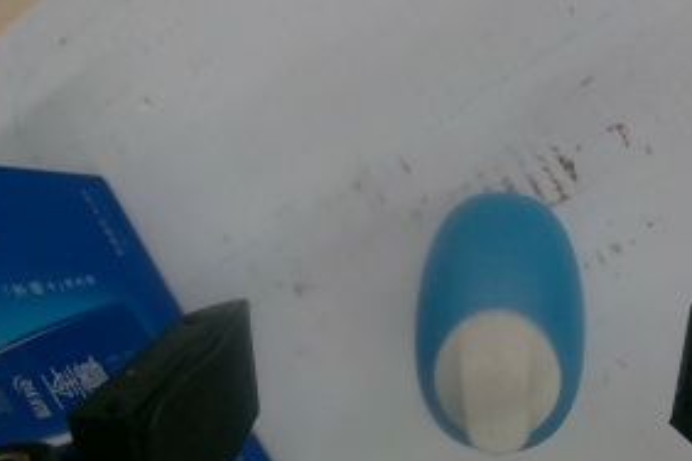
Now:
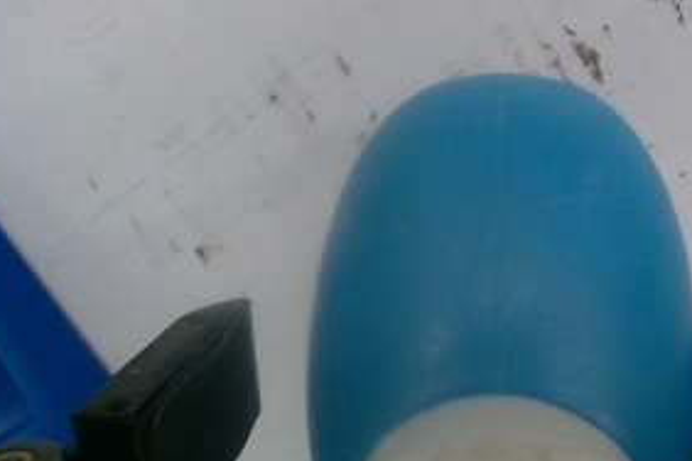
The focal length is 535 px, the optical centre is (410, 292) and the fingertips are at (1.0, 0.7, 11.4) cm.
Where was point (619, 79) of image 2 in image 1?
[588, 179]
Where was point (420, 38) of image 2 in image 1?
[457, 150]
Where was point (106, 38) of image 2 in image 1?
[248, 144]
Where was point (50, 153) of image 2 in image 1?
[199, 217]
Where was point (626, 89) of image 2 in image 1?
[593, 185]
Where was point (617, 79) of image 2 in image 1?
[586, 179]
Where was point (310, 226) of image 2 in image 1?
[377, 273]
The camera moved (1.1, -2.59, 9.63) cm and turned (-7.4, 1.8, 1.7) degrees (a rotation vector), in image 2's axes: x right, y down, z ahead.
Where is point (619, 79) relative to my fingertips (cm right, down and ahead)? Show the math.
Match in image 1: (588, 179)
Lens distortion: small
Corrected for the turn = (588, 179) rotated by (7.4, -1.8, -1.7) degrees = (571, 101)
Disparity in x = 571 − 619 = -48 px
Pixels from centre = 571 − 410 = 161 px
Depth = (focal length × move right − pixels from centre × move ahead) ÷ disparity = (535 × 1.1 − 161 × 9.63) ÷ (-48) = (588.5 − 1550.43) ÷ (-48) = -961.93 ÷ (-48) = 20.0 cm
Right of the camera = (x − centre x) × depth ÷ focal length = (619 − 410) × 20.0 ÷ 535 = 7.8 cm
Down from the camera = (y − centre y) × depth ÷ focal length = (79 − 292) × 20.0 ÷ 535 = -8.0 cm
Offset = (right, down, depth) − fingertips = (7.8, -8.0, 20.0) − (1.0, 0.7, 11.4) = (6.8, -8.7, 8.6) cm
Between the fingers? no
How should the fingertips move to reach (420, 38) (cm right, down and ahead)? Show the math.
Match in image 1: (457, 150)
Lens distortion: small
Corrected for the turn = (457, 150) rotated by (7.4, -1.8, -1.7) degrees = (436, 72)
Disparity in y = 72 − 38 = 34 px
Pixels from centre = 72 − 292 = -220 px
Depth = (focal length × move down − pixels from centre × move ahead) ÷ disparity = (535 × (-2.59) − (-220) × 9.63) ÷ 34 = (-1385.65 − (-2118.6)) ÷ 34 = 732.95 ÷ 34 = 21.6 cm
Right of the camera = (x − centre x) × depth ÷ focal length = (420 − 410) × 21.6 ÷ 535 = 0.4 cm
Down from the camera = (y − centre y) × depth ÷ focal length = (38 − 292) × 21.6 ÷ 535 = -10.3 cm
Offset = (right, down, depth) − fingertips = (0.4, -10.3, 21.6) − (1.0, 0.7, 11.4) = (-0.6, -11.0, 10.2) cm
Between the fingers? no
